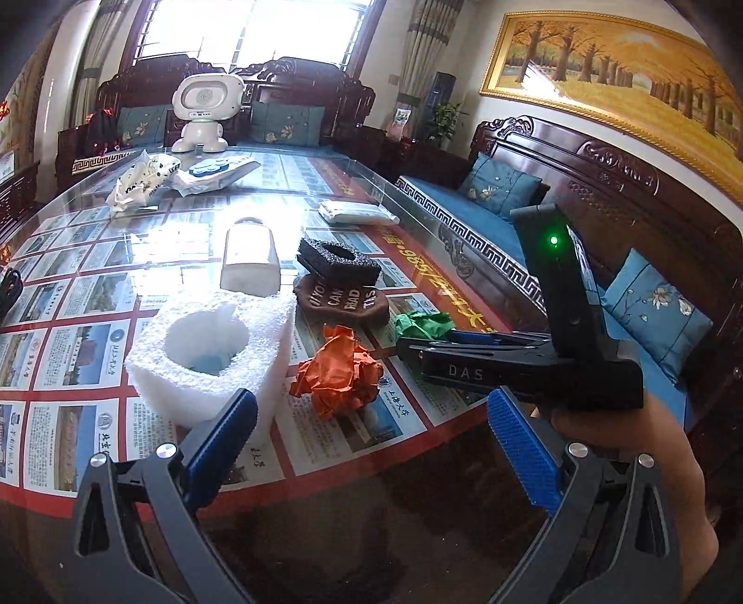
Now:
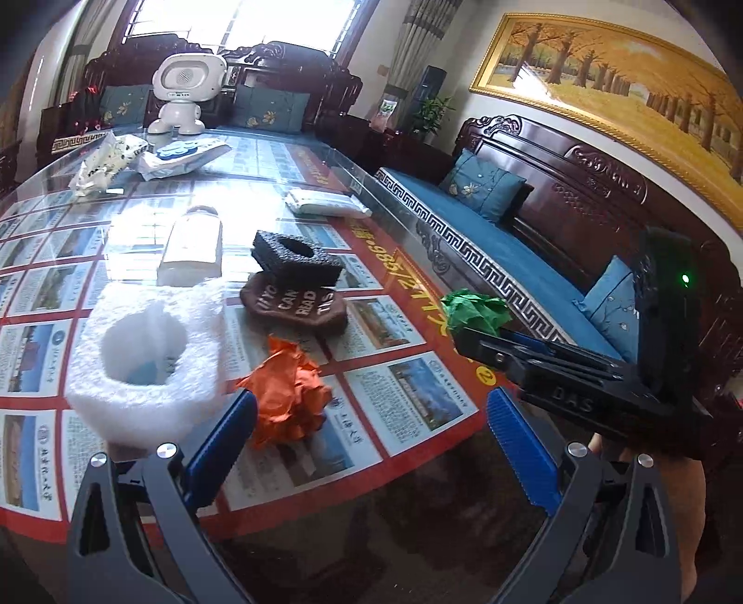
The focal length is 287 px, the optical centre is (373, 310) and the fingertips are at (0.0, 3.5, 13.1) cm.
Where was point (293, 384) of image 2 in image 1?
[351, 362]
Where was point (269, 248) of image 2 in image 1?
[316, 253]
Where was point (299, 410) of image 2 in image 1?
[357, 384]
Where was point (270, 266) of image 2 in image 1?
[317, 269]
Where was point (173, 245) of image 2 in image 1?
[230, 251]
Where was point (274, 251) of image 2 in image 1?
[321, 255]
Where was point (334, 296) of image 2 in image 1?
[376, 293]
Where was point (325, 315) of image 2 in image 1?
[370, 308]
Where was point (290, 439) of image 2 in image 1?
[350, 409]
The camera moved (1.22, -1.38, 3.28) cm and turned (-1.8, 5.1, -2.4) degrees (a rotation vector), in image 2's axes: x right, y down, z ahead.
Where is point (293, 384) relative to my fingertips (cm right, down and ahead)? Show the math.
Same point in image 1: (351, 362)
Lens distortion: too large to triangulate
Estimated depth ≈ 14.1 cm
Right of the camera ≈ -4.2 cm
Down from the camera ≈ 3.8 cm
From the fingertips = (right, down, depth) − fingertips = (-4.2, 3.8, 14.1) − (0.0, 3.5, 13.1) = (-4.2, 0.3, 1.0) cm
Between the fingers? maybe
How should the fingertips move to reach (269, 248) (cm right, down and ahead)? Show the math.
Same point in image 1: (316, 253)
Lens distortion: too large to triangulate
Estimated depth ≈ 23.4 cm
Right of the camera ≈ -9.1 cm
Down from the camera ≈ -5.4 cm
From the fingertips = (right, down, depth) − fingertips = (-9.1, -5.4, 23.4) − (0.0, 3.5, 13.1) = (-9.1, -8.9, 10.3) cm
Between the fingers? no
